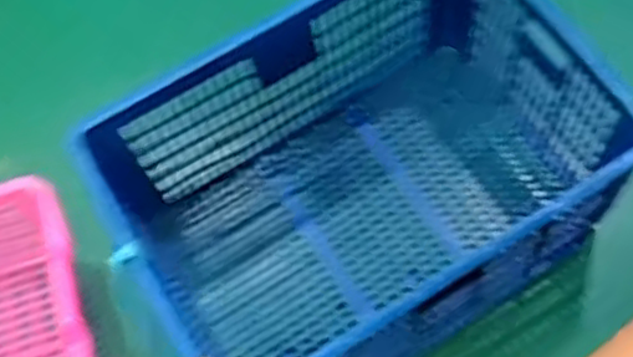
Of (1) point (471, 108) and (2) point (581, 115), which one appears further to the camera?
(1) point (471, 108)

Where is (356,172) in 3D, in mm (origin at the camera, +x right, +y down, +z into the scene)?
(59, -9, 1217)

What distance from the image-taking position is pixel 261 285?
1.19 m

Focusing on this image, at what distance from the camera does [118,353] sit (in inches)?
44.82

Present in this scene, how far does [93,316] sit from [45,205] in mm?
180

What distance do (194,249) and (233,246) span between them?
5.4 centimetres

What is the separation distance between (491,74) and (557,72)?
0.14m

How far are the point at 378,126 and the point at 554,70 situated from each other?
0.976 ft

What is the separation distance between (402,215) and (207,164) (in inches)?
11.29

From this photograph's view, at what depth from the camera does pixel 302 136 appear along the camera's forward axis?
124.1cm

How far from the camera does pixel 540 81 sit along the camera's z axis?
42.53 inches

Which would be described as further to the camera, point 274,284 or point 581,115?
point 274,284

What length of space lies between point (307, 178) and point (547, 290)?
1.247ft

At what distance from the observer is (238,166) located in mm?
1241

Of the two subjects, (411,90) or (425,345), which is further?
(411,90)

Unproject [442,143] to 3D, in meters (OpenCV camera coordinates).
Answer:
(0.186, -0.051, 1.229)

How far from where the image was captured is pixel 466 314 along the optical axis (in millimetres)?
1111

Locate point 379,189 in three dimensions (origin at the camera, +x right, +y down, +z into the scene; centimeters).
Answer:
(9.3, 1.6, 121.3)

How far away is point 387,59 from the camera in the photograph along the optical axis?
120.3 centimetres

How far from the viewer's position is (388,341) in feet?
3.68

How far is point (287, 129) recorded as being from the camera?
1.23m
